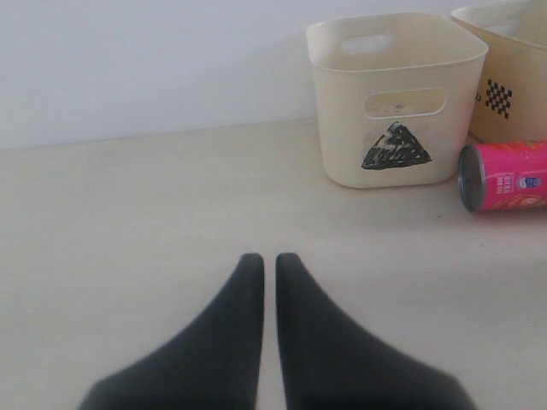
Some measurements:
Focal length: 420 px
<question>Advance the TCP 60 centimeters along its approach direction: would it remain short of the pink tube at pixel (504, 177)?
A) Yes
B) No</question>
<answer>B</answer>
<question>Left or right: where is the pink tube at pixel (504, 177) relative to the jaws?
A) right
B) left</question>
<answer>A</answer>
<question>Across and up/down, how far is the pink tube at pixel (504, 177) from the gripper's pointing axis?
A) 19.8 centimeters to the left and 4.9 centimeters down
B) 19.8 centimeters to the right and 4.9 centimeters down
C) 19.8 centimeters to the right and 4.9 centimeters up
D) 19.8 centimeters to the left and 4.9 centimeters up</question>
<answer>B</answer>
